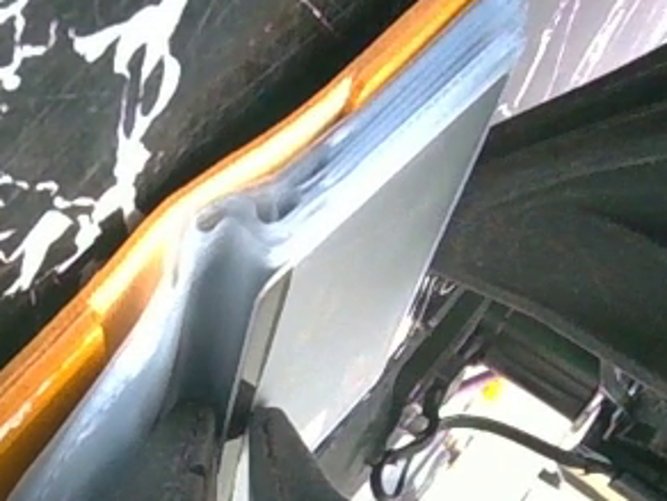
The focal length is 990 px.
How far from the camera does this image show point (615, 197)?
0.17m

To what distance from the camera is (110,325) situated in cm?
10.0

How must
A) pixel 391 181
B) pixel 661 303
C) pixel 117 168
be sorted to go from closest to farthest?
pixel 117 168, pixel 391 181, pixel 661 303

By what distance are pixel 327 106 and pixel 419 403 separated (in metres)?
0.32

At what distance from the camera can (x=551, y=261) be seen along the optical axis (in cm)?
17.8

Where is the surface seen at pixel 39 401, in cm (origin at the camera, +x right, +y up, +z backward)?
(-2.8, -1.4, -9.2)

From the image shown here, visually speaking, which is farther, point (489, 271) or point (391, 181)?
point (489, 271)

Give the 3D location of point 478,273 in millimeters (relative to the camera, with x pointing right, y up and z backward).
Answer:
(26, -4, -184)

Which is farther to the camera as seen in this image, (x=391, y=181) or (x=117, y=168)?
(x=391, y=181)

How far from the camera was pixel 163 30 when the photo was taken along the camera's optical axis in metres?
0.09

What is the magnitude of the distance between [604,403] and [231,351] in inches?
13.67

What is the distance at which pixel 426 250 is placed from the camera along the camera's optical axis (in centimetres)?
17.8

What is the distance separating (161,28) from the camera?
0.285 ft

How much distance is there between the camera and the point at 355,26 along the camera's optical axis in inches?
5.05

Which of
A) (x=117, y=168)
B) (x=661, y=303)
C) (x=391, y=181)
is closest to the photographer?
(x=117, y=168)

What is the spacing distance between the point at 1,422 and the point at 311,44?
0.189ft

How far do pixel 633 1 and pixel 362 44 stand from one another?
22.8cm

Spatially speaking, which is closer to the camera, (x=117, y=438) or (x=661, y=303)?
(x=117, y=438)

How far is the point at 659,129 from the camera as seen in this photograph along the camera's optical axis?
0.510 ft

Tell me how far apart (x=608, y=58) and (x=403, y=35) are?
26.1 centimetres

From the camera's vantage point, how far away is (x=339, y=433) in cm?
36.2

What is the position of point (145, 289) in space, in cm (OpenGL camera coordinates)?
(-2.0, -0.4, -10.3)
